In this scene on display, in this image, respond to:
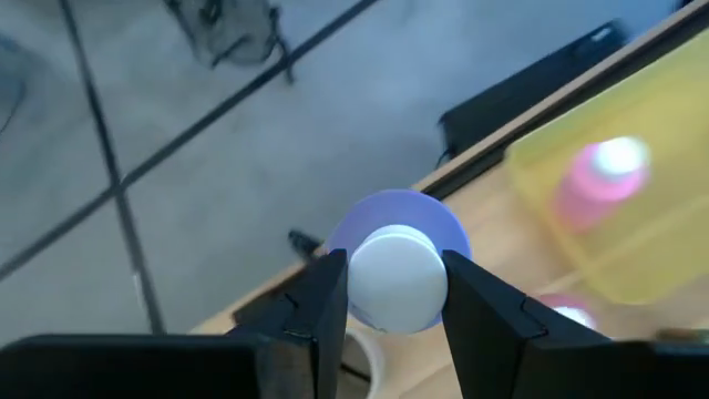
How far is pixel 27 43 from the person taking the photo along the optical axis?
246.9 cm

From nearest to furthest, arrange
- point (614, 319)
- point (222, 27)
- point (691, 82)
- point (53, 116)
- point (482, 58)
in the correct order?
1. point (614, 319)
2. point (691, 82)
3. point (482, 58)
4. point (222, 27)
5. point (53, 116)

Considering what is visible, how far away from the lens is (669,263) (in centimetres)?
36.2

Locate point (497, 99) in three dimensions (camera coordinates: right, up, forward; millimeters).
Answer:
(335, 248, 853)

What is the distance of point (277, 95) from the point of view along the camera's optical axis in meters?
1.68

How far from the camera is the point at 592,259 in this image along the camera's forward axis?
38.2cm

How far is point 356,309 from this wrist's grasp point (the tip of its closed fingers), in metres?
0.02

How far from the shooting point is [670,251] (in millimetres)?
365

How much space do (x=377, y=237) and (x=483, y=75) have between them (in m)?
1.50

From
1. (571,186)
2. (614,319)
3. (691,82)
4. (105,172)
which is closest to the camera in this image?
(571,186)

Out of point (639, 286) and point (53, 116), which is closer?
point (639, 286)

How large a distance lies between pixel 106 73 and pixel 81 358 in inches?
104.93

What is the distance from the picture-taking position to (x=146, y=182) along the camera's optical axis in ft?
5.75

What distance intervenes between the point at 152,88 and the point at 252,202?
1.02 m

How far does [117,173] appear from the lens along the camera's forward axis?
6.011 feet

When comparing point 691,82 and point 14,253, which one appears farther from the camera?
point 14,253

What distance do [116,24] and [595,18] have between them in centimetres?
261.5

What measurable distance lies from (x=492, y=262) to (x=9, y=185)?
2728 mm

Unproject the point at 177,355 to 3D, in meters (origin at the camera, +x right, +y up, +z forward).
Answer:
(-0.018, -0.015, 0.035)

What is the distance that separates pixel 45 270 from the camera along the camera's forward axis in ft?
5.79

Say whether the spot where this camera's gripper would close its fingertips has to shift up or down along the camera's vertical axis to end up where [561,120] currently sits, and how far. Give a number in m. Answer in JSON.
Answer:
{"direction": "up", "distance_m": 0.107}

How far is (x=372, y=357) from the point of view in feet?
1.12

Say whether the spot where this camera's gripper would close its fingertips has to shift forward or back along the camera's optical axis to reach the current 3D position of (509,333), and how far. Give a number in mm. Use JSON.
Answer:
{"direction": "back", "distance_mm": 47}

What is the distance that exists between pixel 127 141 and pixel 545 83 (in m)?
1.96

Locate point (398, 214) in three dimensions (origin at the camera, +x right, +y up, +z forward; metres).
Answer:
(0.013, -0.004, 0.116)

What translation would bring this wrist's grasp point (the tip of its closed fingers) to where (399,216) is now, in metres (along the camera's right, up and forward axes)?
(0.003, 0.015, 0.006)
